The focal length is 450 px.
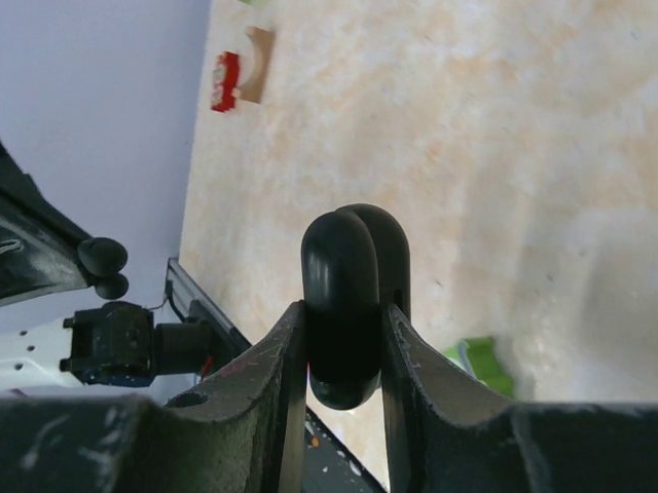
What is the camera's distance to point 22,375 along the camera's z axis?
0.46 metres

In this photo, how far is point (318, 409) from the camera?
35.0 centimetres

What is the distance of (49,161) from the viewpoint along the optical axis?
716mm

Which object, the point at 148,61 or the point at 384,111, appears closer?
the point at 384,111

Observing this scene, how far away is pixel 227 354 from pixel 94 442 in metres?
0.50

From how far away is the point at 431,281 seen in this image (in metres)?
0.25

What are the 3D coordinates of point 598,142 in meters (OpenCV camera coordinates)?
(0.110, -0.043, 0.174)

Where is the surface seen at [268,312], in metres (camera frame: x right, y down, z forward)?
(-0.058, 0.065, 0.442)

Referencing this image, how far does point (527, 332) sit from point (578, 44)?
0.13 m

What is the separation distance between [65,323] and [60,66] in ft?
1.41

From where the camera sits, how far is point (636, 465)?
3.0 centimetres

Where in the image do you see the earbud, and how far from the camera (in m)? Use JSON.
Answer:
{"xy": [340, 298], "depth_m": 0.130}

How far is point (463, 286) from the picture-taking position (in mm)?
231

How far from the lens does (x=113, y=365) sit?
47.4 centimetres

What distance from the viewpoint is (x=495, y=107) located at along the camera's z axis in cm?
22.1

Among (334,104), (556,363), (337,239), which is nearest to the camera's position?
(337,239)

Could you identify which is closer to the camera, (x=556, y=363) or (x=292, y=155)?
(x=556, y=363)

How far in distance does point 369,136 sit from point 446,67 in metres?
0.08
